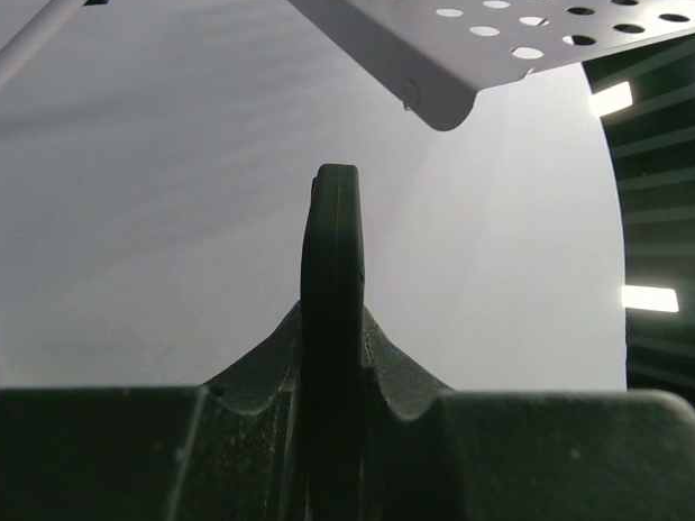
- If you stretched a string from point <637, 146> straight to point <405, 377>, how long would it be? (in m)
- about 2.554 m
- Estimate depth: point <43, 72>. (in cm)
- about 54.8 cm
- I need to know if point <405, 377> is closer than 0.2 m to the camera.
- yes
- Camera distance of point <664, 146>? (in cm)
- about 202.3 cm
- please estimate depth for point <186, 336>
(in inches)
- about 23.0 in
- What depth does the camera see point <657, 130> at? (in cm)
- about 203.5 cm
